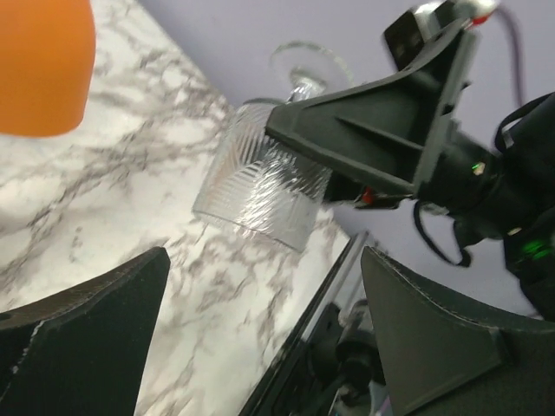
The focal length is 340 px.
aligned with the orange cup within 5 cm?
Answer:
No.
If the gripper moves 5 cm in the direction it points, is it still short of the orange cup, or not?
Answer:
Yes.
